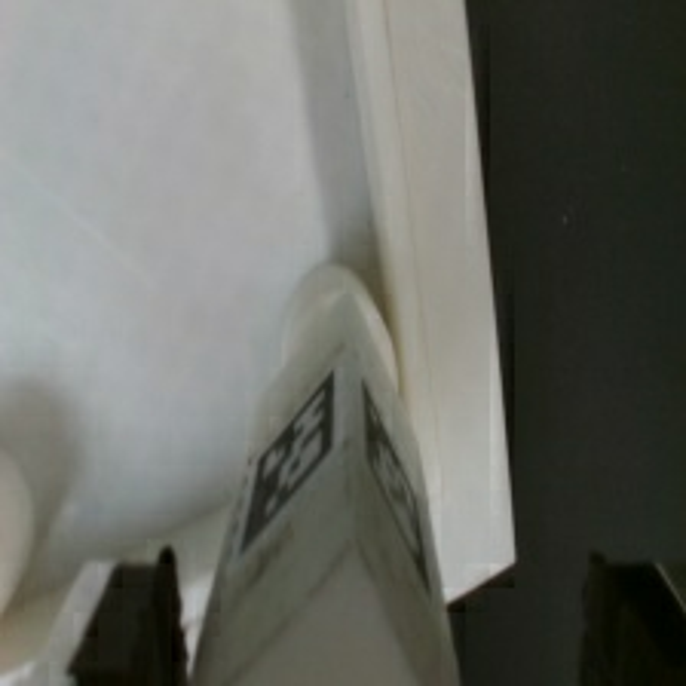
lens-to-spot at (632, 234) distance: 170 mm.
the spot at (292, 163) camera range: 149 mm.
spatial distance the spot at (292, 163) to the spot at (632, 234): 119 mm.
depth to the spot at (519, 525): 180 mm.
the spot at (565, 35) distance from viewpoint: 158 mm.
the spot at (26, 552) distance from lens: 145 mm.
